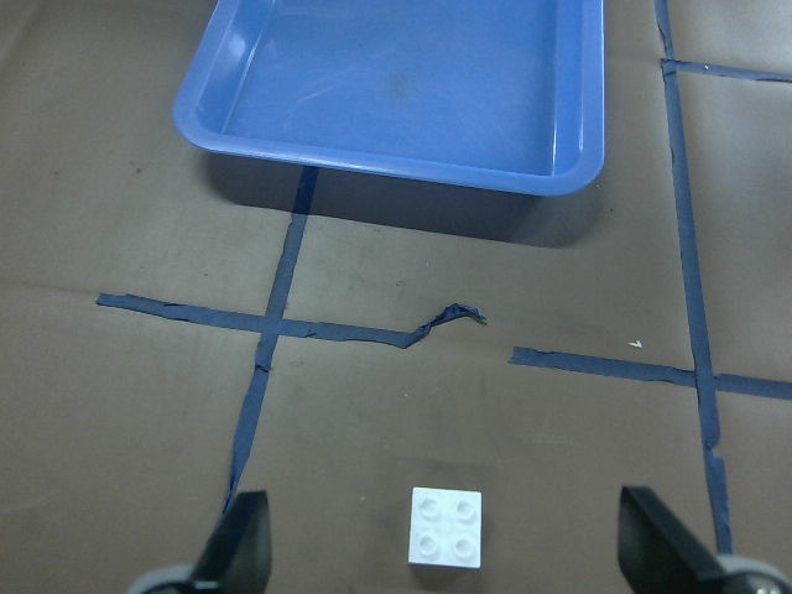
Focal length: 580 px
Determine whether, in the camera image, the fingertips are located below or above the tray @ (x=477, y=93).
below
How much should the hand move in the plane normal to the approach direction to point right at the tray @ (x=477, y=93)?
4.2 cm right and 17.2 cm up
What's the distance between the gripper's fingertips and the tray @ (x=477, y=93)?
31.8 cm
